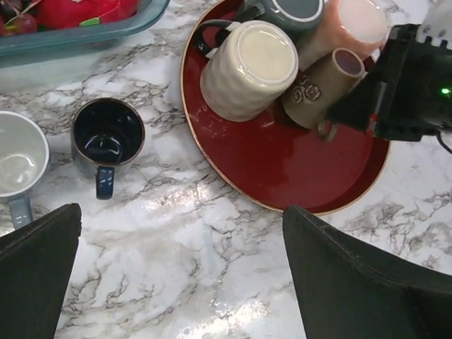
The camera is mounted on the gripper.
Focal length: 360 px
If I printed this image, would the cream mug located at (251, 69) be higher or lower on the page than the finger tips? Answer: The cream mug located at (251, 69) is higher in the image.
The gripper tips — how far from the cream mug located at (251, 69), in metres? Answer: Looks like 0.25 m.
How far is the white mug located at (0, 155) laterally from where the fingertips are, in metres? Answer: Roughly 0.18 m to the left.
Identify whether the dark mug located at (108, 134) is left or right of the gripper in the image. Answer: Going by the photo, left.
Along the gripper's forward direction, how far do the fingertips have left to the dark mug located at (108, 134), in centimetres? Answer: The dark mug located at (108, 134): 19 cm.
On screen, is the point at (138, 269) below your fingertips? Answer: Yes.
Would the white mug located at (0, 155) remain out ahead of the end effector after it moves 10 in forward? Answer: no
